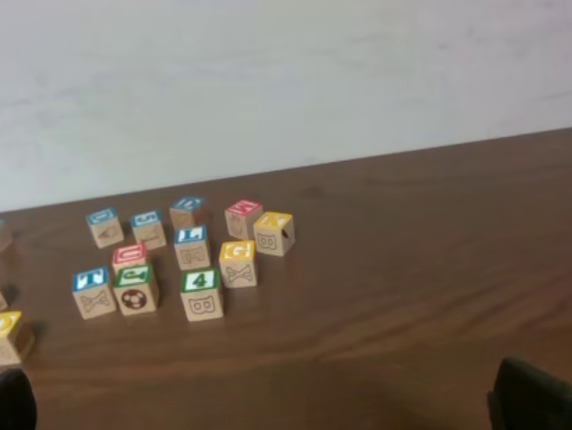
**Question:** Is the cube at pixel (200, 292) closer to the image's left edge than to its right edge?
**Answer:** yes

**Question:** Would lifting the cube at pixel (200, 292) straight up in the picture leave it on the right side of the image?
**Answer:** no

